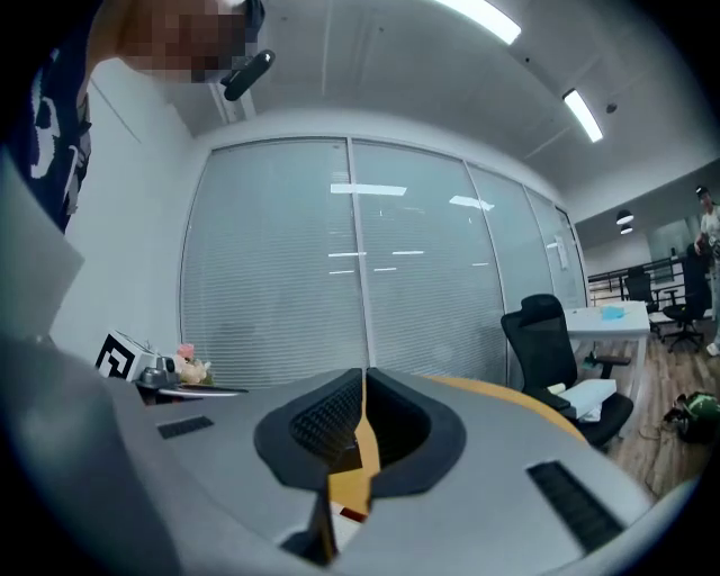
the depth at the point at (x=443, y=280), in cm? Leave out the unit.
103.3
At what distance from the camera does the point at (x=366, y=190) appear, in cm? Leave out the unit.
101.3
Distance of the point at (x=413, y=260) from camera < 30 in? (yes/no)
No
